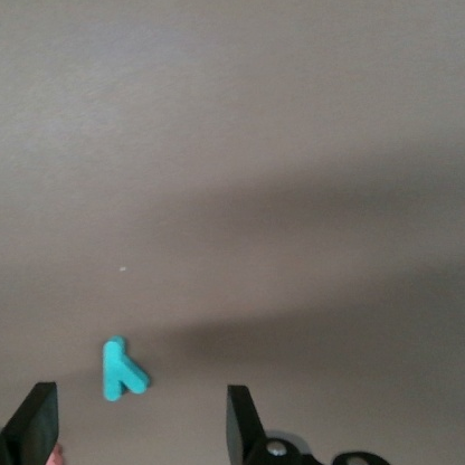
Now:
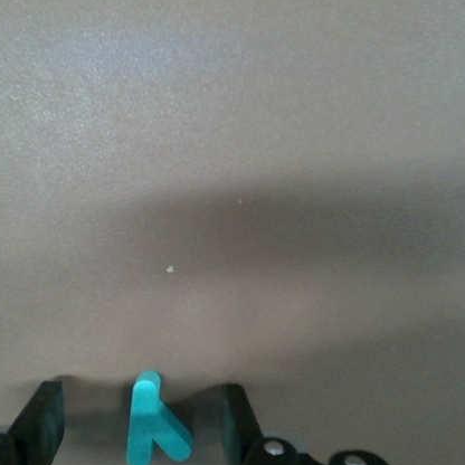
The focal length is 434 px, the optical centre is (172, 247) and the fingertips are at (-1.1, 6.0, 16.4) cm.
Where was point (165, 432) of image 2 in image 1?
[129, 375]
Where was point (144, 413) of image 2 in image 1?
[113, 364]
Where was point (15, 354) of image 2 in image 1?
[29, 330]
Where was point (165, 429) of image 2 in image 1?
[128, 374]
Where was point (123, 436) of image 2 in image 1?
[100, 378]
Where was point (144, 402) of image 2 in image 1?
[112, 358]
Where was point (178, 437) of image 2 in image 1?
[137, 378]
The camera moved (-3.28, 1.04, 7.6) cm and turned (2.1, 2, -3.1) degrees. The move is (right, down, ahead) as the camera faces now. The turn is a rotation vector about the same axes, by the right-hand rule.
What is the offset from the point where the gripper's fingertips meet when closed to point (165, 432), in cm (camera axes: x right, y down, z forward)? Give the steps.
Same point in image 1: (129, 375)
Lens distortion: small
With the camera's turn undone = (129, 375) rotated by (-2.1, -2, 3.1) degrees = (106, 390)
Shift in x = 106 - 165 = -59 px
Pixels from centre = 106 - 172 = -66 px
Depth = (focal length * move right - pixels from centre * move ahead) / shift = (434 * (-3.28) - (-66) * 7.6) / (-59) = (-1423.52 - (-501.6)) / (-59) = -921.92 / (-59) = 15.6 cm
Right of the camera = (x - centre x) * depth / focal length = (165 - 172) * 15.6 / 434 = -0.3 cm
Down from the camera = (y - centre y) * depth / focal length = (432 - 247) * 15.6 / 434 = 6.6 cm
From the fingertips = (right, down, depth) - fingertips = (-0.3, 6.6, 15.6) - (-1.1, 6.0, 16.4) = (0.8, 0.6, -0.8) cm
Between the fingers? yes
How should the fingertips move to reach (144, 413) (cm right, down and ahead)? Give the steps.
Same point in image 1: (113, 364)
Lens distortion: small
With the camera's turn undone = (113, 364) rotated by (-2.1, -2, 3.1) degrees = (90, 378)
Shift in x = 90 - 144 = -54 px
Pixels from centre = 90 - 172 = -82 px
Depth = (focal length * move right - pixels from centre * move ahead) / shift = (434 * (-3.28) - (-82) * 7.6) / (-54) = (-1423.52 - (-623.2)) / (-54) = -800.32 / (-54) = 14.8 cm
Right of the camera = (x - centre x) * depth / focal length = (144 - 172) * 14.8 / 434 = -1.0 cm
Down from the camera = (y - centre y) * depth / focal length = (413 - 247) * 14.8 / 434 = 5.7 cm
From the fingertips = (right, down, depth) - fingertips = (-1.0, 5.7, 14.8) - (-1.1, 6.0, 16.4) = (0.1, -0.3, -1.6) cm
Between the fingers? yes
